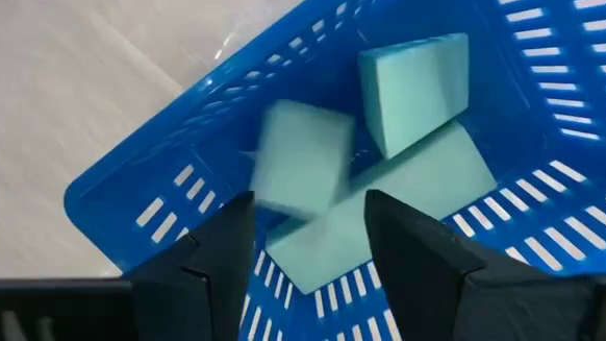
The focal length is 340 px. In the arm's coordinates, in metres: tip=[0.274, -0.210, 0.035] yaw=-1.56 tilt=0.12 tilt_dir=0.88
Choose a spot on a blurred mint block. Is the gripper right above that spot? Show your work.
Blurred mint block: at (301, 162)
Going straight down, the gripper lands at: (319, 184)
Offset right in the image ~ -0.007 m
Offset up in the image ~ 0.008 m
Image right, in the arm's axes = (cos(yaw), sin(yaw)) = (cos(-1.56), sin(-1.56)) = (0.011, -1.000)
Image up, in the arm's axes = (-sin(yaw), cos(yaw)) = (1.000, 0.011)
Move = offset right * image right + offset up * image up = -0.007 * (0.011, -1.000) + 0.008 * (1.000, 0.011) = (0.008, 0.007) m
Goal = tip + move = (0.274, -0.210) + (0.008, 0.007) = (0.282, -0.203) m
Distance to move = sqrt(0.008**2 + 0.007**2) = 0.011 m
Lined up (within 0.02 m)? 0.011 < 0.02, so yes
